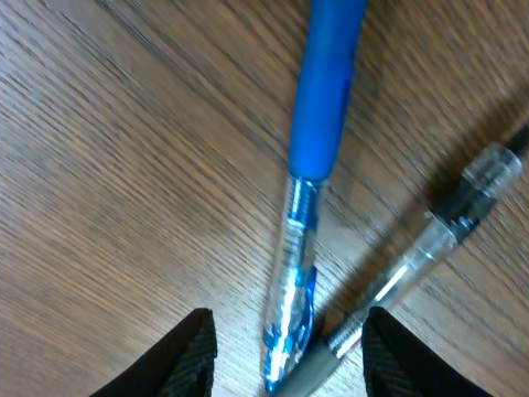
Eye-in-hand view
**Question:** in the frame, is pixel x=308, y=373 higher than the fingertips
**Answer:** No.

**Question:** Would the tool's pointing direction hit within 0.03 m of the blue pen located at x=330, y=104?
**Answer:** No

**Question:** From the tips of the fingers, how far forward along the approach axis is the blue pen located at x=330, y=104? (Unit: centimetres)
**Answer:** It's 0.9 cm.

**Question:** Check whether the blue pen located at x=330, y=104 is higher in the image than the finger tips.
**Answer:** Yes.

